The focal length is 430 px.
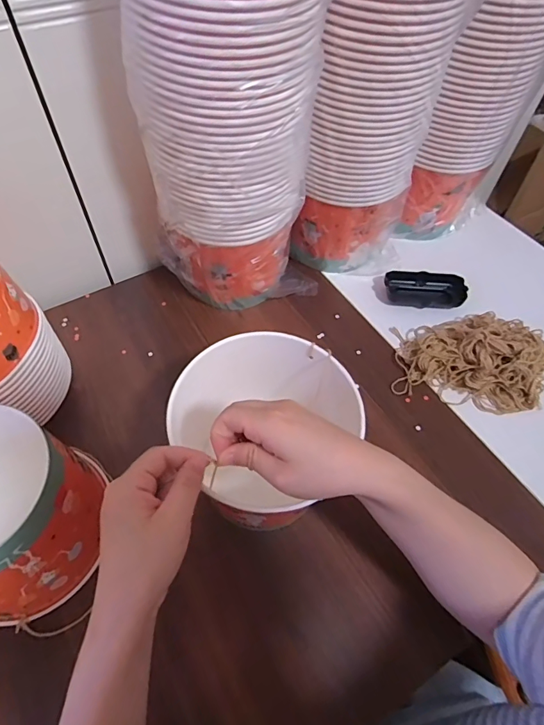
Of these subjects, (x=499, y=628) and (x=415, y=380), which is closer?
(x=499, y=628)

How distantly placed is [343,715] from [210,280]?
1.467 ft

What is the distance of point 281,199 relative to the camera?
45.9 cm

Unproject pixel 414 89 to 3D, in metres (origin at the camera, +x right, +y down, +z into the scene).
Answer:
(0.138, -0.266, 0.413)

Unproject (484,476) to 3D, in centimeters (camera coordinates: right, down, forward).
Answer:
(23.1, 12.3, 48.3)

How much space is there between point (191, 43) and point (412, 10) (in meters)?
0.193

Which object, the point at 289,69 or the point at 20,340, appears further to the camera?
the point at 20,340

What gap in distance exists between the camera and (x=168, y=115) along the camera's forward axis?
0.367 metres

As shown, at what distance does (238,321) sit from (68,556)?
1.098 ft

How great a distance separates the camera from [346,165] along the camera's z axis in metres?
0.486

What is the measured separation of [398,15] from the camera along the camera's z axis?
0.359 metres

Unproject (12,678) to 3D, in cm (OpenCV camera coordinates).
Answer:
(-21.4, 26.0, 36.5)

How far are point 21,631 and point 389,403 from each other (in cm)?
42.9

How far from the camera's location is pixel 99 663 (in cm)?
25.4

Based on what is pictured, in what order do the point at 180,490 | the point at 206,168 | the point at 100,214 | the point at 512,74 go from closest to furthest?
the point at 180,490, the point at 206,168, the point at 512,74, the point at 100,214

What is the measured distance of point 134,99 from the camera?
0.378 meters

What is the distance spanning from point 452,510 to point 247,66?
0.373m

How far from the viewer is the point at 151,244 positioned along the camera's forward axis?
0.613 metres

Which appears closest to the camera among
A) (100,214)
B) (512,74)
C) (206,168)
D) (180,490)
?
(180,490)

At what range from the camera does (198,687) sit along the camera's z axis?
37.3 cm

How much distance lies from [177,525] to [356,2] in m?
0.438

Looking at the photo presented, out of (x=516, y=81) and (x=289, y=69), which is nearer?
(x=289, y=69)

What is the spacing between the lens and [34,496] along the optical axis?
12.71 inches
